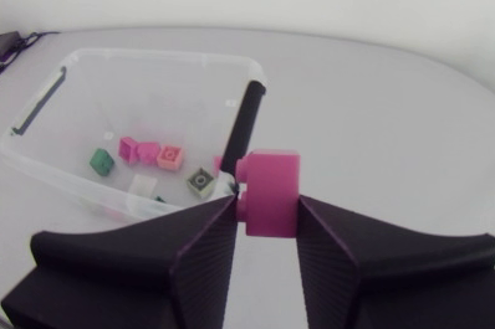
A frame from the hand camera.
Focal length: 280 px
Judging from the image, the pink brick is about 33 mm long.
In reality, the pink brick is 21 mm wide.
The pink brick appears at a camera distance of 105 mm.
